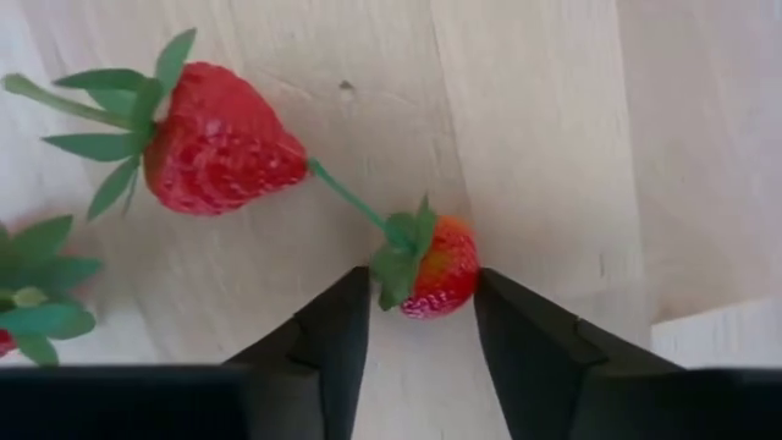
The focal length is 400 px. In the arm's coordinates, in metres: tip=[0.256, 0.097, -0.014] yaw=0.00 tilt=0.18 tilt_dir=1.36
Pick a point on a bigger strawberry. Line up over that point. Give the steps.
Bigger strawberry: pixel (220, 138)
Going straight down, the gripper lands at: (427, 285)
Offset right in the picture ≈ -0.043 m
Offset up in the picture ≈ 0.040 m
Picture right, in the arm's axes = (cos(yaw), sin(yaw)) = (cos(0.00), sin(0.00)) = (1.000, 0.000)
Picture up, in the arm's axes = (-sin(yaw), cos(yaw)) = (0.000, 1.000)
Move = offset right * picture right + offset up * picture up = -0.043 * (1.000, 0.000) + 0.040 * (0.000, 1.000) = (-0.043, 0.040) m
New position = tip + move = (0.256, 0.097) + (-0.043, 0.040) = (0.213, 0.137) m
Distance to move = sqrt((-0.043)^2 + 0.040^2) = 0.059 m
Lined up to begin with (within 0.02 m)? 0.059 >= 0.02, so no
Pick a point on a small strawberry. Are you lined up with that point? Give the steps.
Small strawberry: pixel (430, 265)
Going straight down, the gripper lands at: (427, 285)
Offset right in the picture ≈ -0.001 m
Offset up in the picture ≈ 0.009 m
Picture right, in the arm's axes = (cos(yaw), sin(yaw)) = (cos(0.00), sin(0.00)) = (1.000, 0.000)
Picture up, in the arm's axes = (-sin(yaw), cos(yaw)) = (0.000, 1.000)
Move = offset right * picture right + offset up * picture up = -0.001 * (1.000, 0.000) + 0.009 * (0.000, 1.000) = (-0.001, 0.009) m
New position = tip + move = (0.256, 0.097) + (-0.001, 0.009) = (0.255, 0.106) m
Distance to move = sqrt((-0.001)^2 + 0.009^2) = 0.009 m
Lined up (within 0.02 m)? 0.009 < 0.02, so yes
